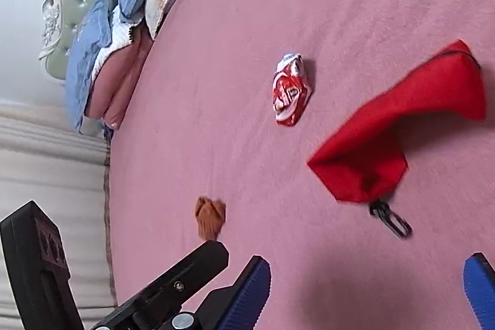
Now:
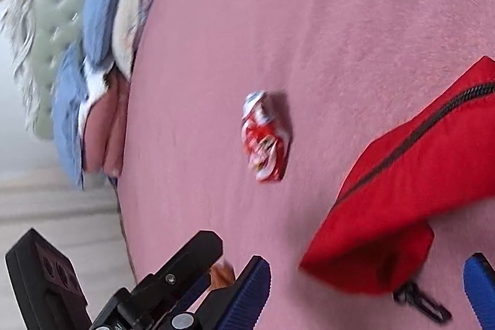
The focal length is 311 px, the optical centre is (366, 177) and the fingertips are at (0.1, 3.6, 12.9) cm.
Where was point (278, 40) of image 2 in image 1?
[318, 20]
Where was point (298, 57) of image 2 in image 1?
[332, 35]
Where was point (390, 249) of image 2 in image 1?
[372, 170]
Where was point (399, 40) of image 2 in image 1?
[409, 33]
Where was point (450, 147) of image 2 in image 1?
[426, 80]
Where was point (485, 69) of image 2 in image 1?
[457, 45]
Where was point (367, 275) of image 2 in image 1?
[352, 182]
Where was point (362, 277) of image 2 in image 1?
[348, 183]
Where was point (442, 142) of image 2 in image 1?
[421, 77]
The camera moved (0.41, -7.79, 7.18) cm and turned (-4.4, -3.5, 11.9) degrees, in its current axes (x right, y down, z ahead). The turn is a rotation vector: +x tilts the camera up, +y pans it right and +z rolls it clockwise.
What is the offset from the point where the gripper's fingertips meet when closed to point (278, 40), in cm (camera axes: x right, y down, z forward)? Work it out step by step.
Match in image 1: (318, 20)
Lens distortion: too large to triangulate
Estimated depth ≈ 28.6 cm
Right of the camera ≈ -9.0 cm
Down from the camera ≈ -14.1 cm
From the fingertips = (right, down, depth) − fingertips = (-9.0, -14.1, 28.6) − (0.1, 3.6, 12.9) = (-9.1, -17.7, 15.7) cm
Between the fingers? no
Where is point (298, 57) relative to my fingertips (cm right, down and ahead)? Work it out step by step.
Match in image 1: (332, 35)
Lens distortion: too large to triangulate
Estimated depth ≈ 26.8 cm
Right of the camera ≈ -6.3 cm
Down from the camera ≈ -11.1 cm
From the fingertips = (right, down, depth) − fingertips = (-6.3, -11.1, 26.8) − (0.1, 3.6, 12.9) = (-6.4, -14.7, 13.9) cm
Between the fingers? no
